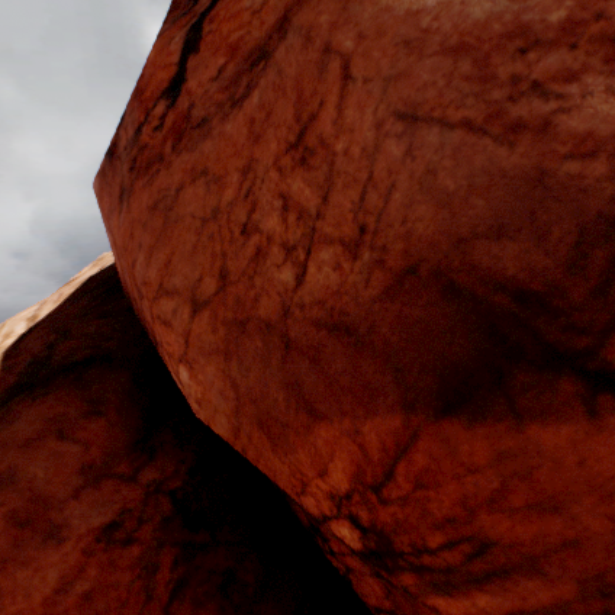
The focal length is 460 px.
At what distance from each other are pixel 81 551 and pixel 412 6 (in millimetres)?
7734

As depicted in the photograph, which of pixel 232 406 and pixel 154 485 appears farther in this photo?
pixel 154 485

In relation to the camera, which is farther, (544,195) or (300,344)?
(300,344)

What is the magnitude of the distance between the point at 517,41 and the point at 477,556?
4.49 metres

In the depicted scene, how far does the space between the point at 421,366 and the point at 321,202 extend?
6.39 ft

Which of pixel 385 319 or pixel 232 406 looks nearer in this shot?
pixel 385 319

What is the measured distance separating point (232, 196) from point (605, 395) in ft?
14.4

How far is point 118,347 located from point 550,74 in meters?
7.37

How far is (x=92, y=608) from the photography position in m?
6.38

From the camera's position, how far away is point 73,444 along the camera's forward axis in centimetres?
701

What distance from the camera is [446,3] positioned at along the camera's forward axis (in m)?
4.00

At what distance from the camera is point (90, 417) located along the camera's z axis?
288 inches

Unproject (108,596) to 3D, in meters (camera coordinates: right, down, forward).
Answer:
(-2.75, 3.96, 6.48)

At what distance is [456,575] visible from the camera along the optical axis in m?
4.55

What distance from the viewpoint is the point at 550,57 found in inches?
136

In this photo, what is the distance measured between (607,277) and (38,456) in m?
7.37

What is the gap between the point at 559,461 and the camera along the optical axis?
151 inches

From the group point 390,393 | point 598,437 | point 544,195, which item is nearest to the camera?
point 544,195

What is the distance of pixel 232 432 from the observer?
6069 millimetres

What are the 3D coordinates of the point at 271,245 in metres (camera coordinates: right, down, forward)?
(-0.42, -0.73, 5.40)

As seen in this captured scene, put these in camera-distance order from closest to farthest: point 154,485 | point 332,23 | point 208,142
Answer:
point 332,23 < point 208,142 < point 154,485

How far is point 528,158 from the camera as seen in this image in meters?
3.42

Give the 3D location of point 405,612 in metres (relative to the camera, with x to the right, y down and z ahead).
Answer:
(1.43, 4.46, 7.00)
